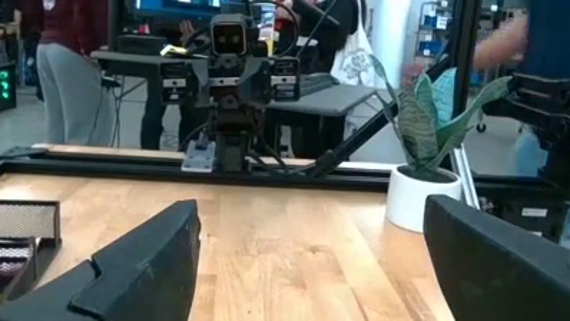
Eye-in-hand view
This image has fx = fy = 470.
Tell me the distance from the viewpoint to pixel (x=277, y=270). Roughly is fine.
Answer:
52 cm
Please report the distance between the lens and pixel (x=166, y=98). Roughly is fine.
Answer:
61 cm
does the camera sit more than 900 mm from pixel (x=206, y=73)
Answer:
no
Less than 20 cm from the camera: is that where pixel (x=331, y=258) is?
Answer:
no
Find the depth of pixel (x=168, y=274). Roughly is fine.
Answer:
8 cm
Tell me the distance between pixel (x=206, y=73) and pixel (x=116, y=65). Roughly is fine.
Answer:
92 cm
